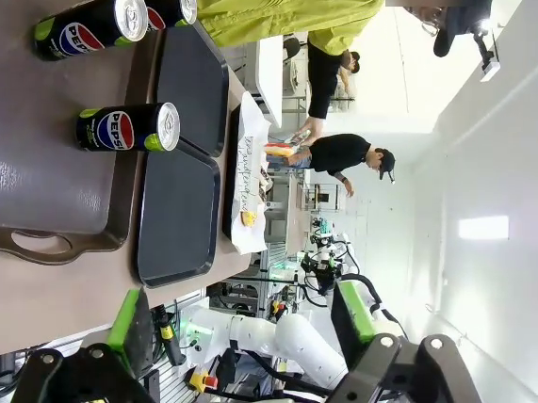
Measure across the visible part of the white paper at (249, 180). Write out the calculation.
True span ≈ 46.3 cm
Opposite edges: (247, 253), (253, 100)
Apparent span = √((253 - 247)² + (253 - 100)²) = 153 px
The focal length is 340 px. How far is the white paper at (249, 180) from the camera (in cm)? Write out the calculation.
Distance from the camera = focal length × true span / apparent span = 340 × 46.3 / 153 = 102.9 cm
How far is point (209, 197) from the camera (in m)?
0.799
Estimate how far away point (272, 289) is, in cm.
274.1
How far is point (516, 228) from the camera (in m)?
1.898
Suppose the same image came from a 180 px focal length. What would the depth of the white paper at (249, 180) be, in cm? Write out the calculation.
Distance from the camera = focal length × true span / apparent span = 180 × 46.3 / 153 = 54.5 cm
